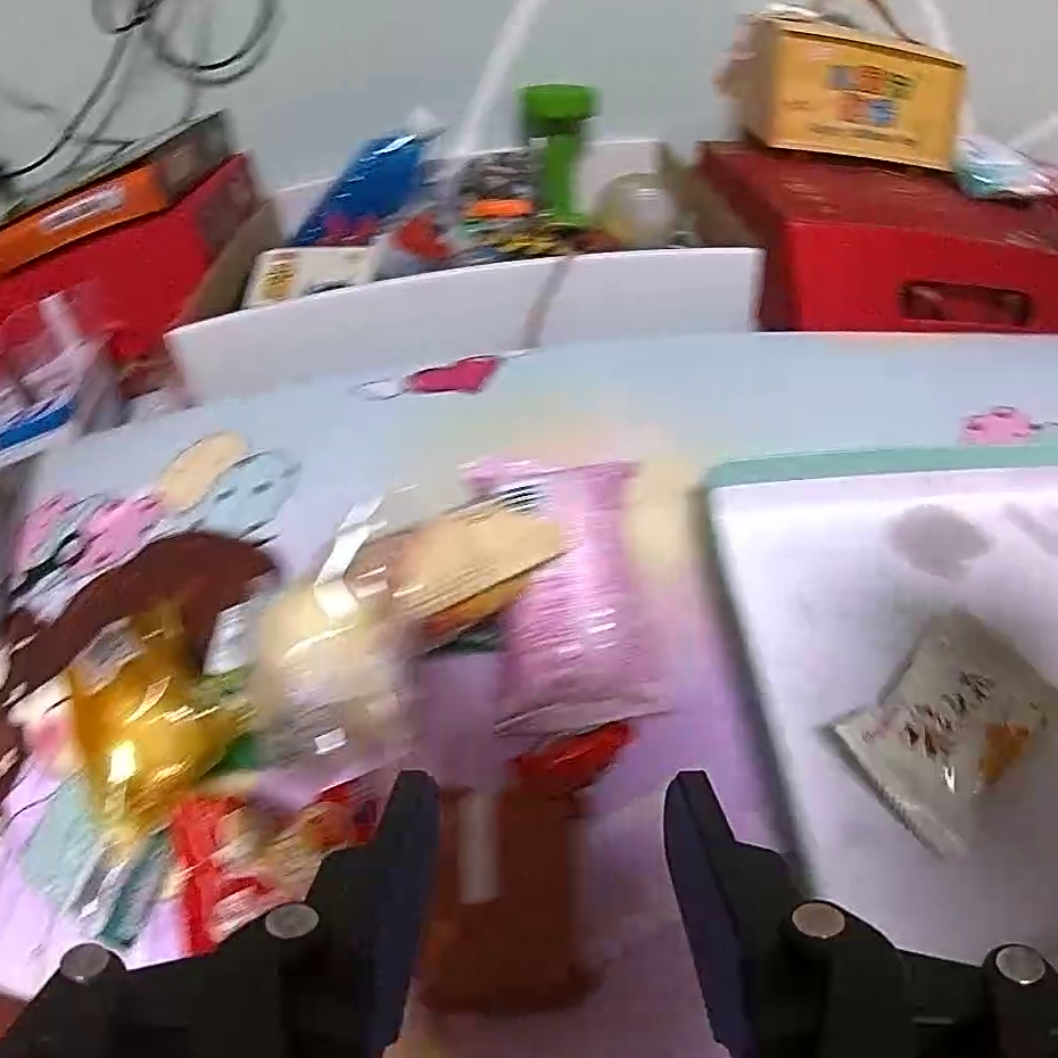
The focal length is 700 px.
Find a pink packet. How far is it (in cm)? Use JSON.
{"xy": [577, 669], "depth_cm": 22.4}
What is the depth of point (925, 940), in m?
0.185
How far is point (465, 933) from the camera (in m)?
0.187
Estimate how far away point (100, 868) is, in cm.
19.5
